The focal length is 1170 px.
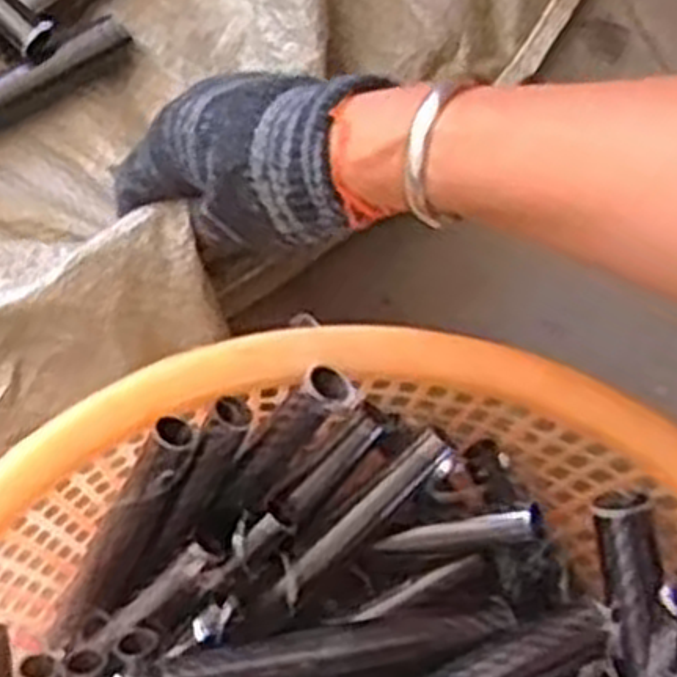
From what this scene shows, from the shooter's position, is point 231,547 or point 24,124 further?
point 24,124

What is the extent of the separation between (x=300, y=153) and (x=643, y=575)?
21.6 cm

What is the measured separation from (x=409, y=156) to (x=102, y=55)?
0.216m

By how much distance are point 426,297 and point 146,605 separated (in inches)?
8.52

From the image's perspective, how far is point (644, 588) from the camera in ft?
1.601

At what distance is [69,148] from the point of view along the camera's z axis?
556mm

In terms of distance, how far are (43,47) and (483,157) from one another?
25.5 cm

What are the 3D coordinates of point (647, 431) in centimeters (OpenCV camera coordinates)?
(11.6, 3.5, 47.0)

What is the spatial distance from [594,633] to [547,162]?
20.2 centimetres

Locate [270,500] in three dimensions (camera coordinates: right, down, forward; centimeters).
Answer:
(-3.0, 6.9, 50.1)

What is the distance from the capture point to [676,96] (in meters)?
0.378

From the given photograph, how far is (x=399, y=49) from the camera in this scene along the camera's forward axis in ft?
1.963

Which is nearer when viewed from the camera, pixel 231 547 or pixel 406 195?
pixel 406 195

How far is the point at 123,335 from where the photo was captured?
0.495 meters

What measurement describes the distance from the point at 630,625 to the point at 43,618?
24.6 cm

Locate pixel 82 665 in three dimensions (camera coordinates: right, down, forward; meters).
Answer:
(-0.101, 0.129, 0.457)

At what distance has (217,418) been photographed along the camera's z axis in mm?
447

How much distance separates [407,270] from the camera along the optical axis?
58.7 centimetres

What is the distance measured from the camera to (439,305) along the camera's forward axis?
23.64 inches

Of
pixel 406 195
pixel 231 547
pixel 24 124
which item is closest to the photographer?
pixel 406 195

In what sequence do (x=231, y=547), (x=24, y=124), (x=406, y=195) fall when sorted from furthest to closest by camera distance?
1. (x=24, y=124)
2. (x=231, y=547)
3. (x=406, y=195)

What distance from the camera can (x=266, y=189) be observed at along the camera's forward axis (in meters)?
0.447

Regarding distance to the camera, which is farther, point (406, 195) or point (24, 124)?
point (24, 124)
